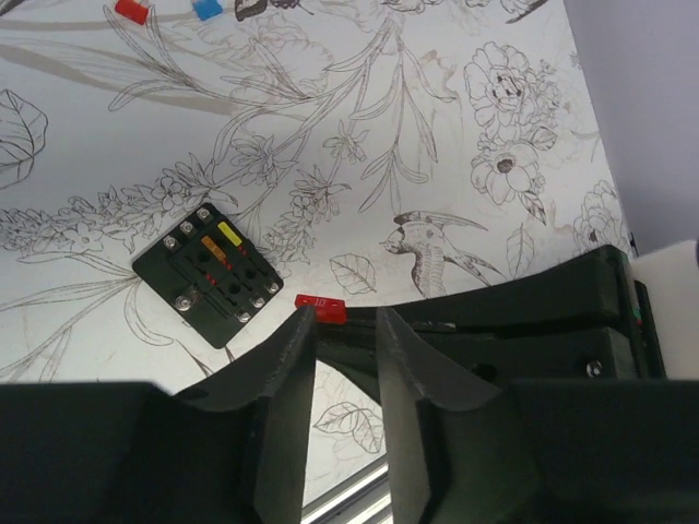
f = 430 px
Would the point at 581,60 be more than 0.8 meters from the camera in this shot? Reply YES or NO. NO
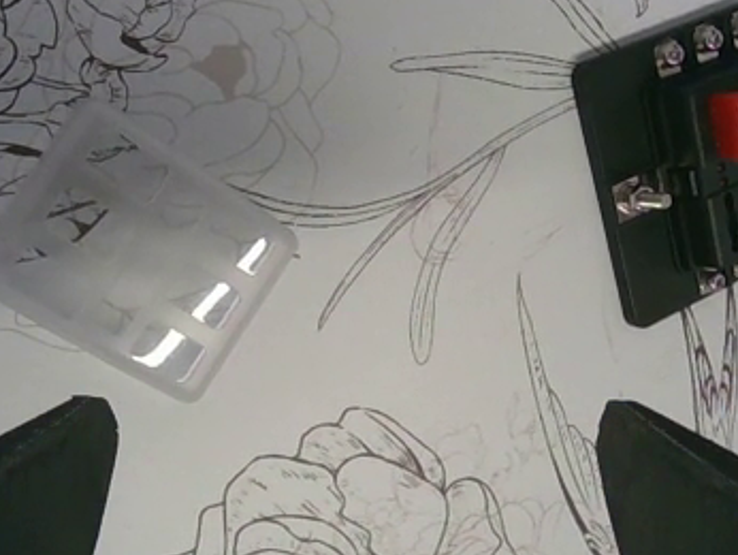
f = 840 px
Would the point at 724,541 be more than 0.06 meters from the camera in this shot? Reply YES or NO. YES
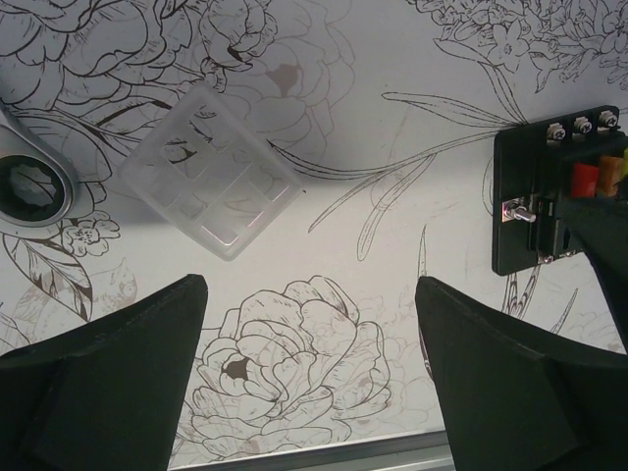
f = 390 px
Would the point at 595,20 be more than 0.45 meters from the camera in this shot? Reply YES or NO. NO
